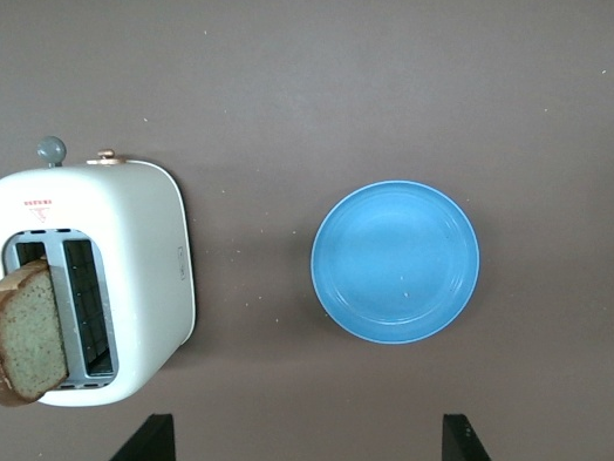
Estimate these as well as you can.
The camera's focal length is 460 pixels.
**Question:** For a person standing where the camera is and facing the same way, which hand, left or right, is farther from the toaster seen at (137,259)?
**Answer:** Right.

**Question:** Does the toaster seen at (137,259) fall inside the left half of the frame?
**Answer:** Yes.

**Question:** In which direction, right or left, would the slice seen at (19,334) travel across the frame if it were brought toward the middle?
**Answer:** Right.

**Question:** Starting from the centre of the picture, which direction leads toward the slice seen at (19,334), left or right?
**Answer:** Left.

